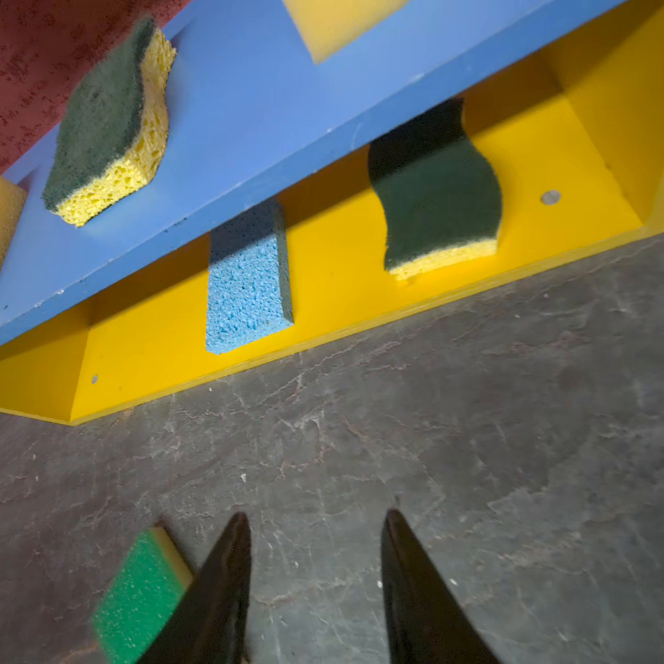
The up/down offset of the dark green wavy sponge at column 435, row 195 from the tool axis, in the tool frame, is 0.05 metres up.
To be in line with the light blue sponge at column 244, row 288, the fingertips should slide 0.05 metres left.
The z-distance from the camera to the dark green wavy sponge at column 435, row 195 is 0.23 metres.
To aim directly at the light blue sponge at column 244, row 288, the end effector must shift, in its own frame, down.
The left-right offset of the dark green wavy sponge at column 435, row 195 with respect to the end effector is 0.08 metres right.
